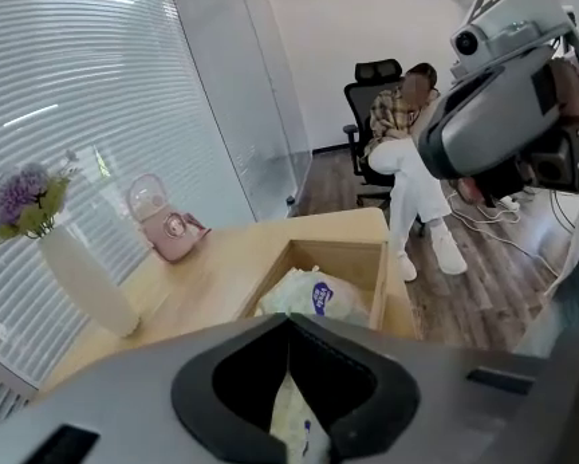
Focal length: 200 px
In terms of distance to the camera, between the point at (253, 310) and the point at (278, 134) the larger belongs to the point at (278, 134).
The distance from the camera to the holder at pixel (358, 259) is 0.211 meters.
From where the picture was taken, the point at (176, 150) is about 0.639 meters away.
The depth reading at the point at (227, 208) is 0.909 meters.
